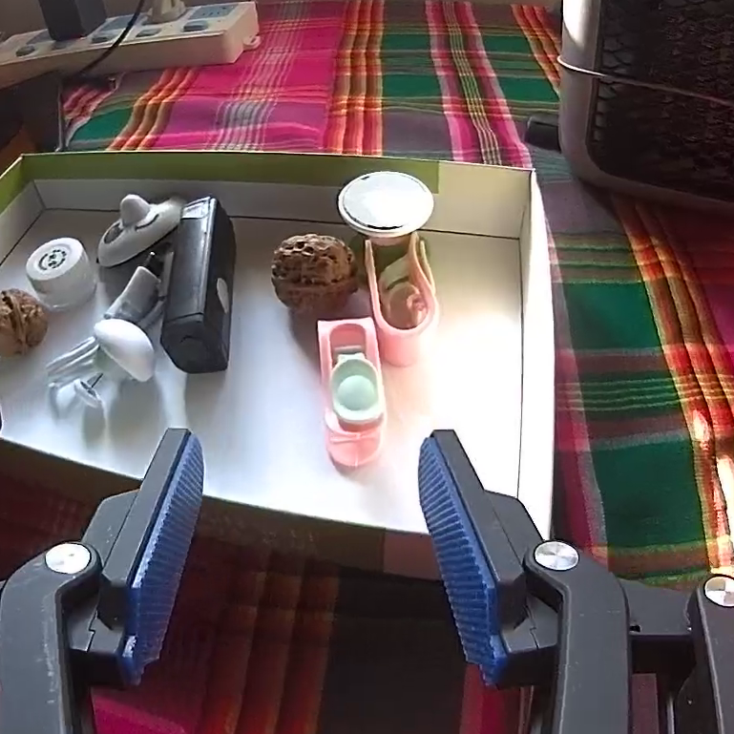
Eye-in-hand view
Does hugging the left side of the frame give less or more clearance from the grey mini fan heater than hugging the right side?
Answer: More.
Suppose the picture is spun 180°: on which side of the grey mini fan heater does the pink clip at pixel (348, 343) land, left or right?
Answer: Right.
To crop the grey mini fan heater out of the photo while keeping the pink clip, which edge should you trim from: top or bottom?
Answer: Top.
